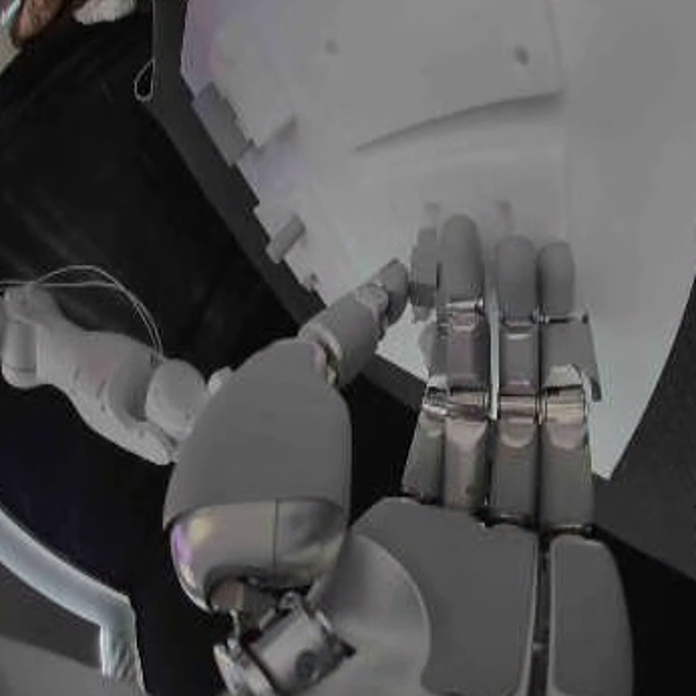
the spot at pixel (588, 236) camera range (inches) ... 3
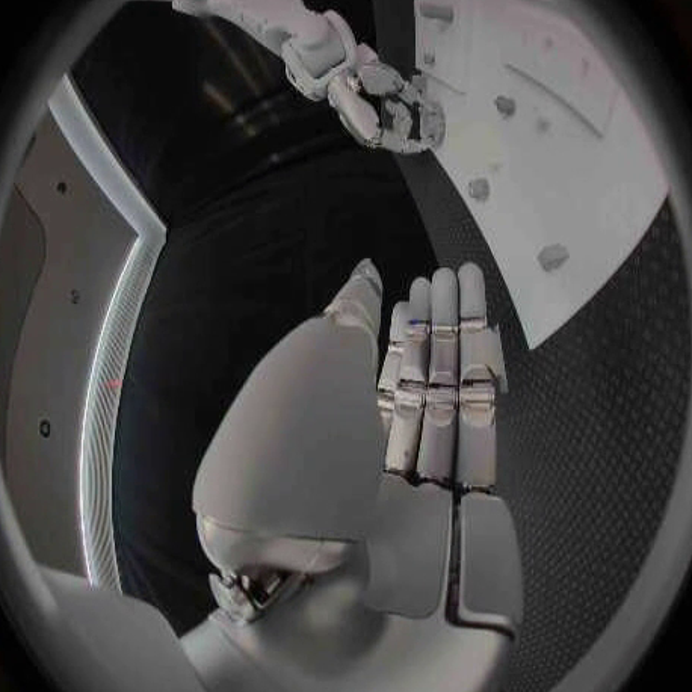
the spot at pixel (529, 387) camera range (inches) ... 7
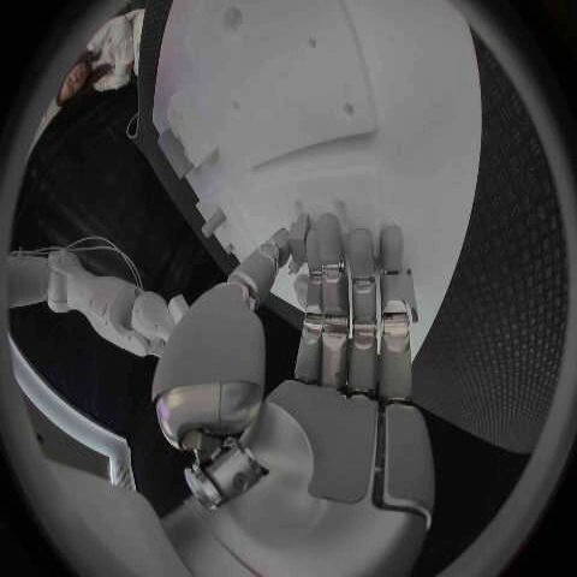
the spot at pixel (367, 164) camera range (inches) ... 3
